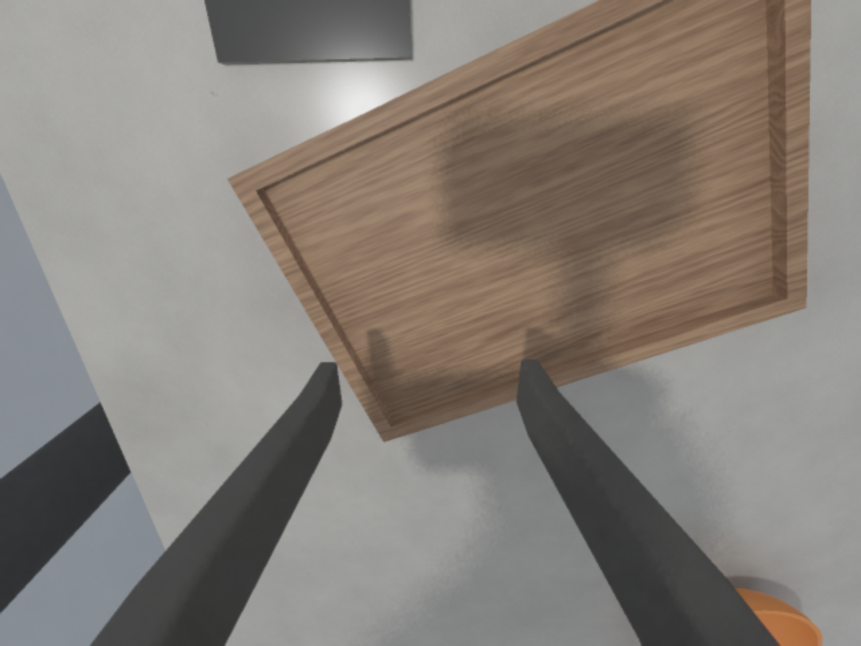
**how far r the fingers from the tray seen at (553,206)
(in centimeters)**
The gap is 9.2 centimeters.

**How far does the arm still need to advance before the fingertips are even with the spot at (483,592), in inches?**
1.9 inches in the pointing direction.

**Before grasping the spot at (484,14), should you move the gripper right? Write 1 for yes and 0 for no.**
1

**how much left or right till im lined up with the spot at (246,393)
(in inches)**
I'd say 3.9 inches to the left.

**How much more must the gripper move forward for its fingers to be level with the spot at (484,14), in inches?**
About 2.2 inches, forward only.

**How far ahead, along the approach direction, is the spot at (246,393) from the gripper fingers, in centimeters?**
5.4 centimeters.

